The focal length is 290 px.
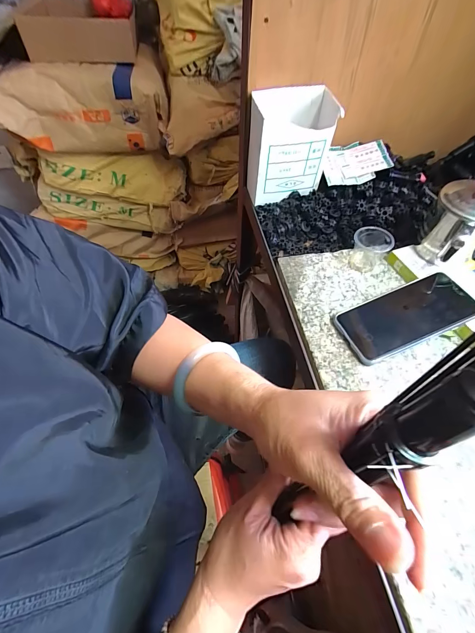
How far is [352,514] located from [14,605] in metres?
0.177

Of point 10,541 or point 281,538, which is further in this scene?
point 281,538

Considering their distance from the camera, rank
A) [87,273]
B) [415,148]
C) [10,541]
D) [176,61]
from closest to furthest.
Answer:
[10,541] < [87,273] < [415,148] < [176,61]

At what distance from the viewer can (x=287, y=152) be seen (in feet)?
1.534

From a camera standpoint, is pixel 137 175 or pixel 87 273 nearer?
pixel 87 273

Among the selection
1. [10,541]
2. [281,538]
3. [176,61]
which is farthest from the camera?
[176,61]

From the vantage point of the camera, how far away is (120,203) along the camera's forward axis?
104.2 centimetres

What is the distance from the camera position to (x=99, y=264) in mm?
264

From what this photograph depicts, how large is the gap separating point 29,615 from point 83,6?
4.753 ft

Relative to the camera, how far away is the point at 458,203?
38.4 centimetres

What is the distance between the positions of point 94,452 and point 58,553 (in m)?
0.055

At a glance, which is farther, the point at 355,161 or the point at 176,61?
the point at 176,61

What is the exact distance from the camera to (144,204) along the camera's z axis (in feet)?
3.410

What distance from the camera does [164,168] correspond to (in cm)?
97.2

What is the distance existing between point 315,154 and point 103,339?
43.2 cm

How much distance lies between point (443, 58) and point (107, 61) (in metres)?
0.794

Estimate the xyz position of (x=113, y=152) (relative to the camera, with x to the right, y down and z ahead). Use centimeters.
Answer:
(-38.7, -50.8, 89.7)

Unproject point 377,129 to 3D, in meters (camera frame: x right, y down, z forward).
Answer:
(0.262, -0.352, 0.571)

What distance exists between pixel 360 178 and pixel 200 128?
533 mm

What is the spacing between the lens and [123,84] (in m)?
0.760

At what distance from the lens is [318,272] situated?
43.6cm

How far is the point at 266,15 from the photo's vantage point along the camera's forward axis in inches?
14.88

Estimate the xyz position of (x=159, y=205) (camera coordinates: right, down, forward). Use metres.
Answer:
(-0.283, -0.393, 1.038)
